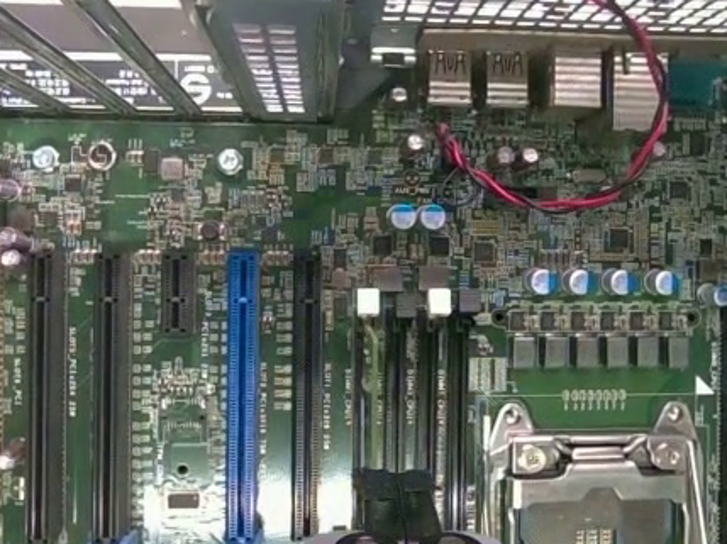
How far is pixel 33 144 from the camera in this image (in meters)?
0.212

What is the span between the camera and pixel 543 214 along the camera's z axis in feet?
0.733

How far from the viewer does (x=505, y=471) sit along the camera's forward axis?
0.732ft

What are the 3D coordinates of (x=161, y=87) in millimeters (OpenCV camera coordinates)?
(-54, -50, 177)

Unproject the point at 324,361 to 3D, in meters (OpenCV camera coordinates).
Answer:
(-0.013, 0.029, 0.220)

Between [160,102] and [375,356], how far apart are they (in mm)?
104

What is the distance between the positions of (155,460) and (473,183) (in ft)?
0.452

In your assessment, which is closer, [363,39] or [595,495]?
[363,39]

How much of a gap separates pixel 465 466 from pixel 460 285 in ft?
0.197

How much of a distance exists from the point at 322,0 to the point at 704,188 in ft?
0.563

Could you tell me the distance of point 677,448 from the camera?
22.4 cm

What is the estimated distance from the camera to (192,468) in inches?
8.61

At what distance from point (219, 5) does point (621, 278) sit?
6.23 inches

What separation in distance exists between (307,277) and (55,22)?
11.0cm

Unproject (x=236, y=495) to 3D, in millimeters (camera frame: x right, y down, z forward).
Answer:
(-41, 72, 216)

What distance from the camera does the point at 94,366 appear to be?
215 millimetres

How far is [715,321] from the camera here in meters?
0.229

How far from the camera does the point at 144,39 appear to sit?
0.136 metres

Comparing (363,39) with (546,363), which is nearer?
(363,39)

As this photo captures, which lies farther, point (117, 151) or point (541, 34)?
point (117, 151)

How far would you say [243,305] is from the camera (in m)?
0.215
